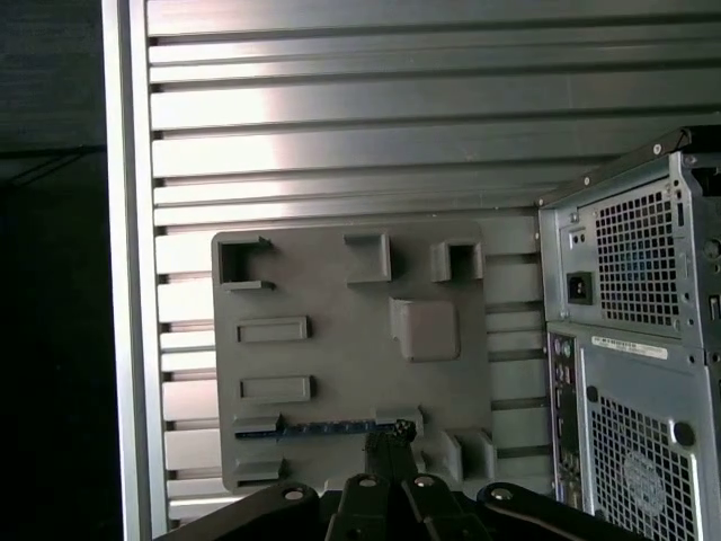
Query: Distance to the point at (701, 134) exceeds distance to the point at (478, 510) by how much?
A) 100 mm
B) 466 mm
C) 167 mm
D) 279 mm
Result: A) 100 mm
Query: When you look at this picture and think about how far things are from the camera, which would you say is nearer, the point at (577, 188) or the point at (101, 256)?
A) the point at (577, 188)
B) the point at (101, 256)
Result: A) the point at (577, 188)
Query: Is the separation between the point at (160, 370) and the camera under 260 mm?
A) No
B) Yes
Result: A) No
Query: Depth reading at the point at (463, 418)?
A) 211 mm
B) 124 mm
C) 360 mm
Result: C) 360 mm
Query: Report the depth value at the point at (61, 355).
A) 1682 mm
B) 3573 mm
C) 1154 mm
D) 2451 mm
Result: C) 1154 mm
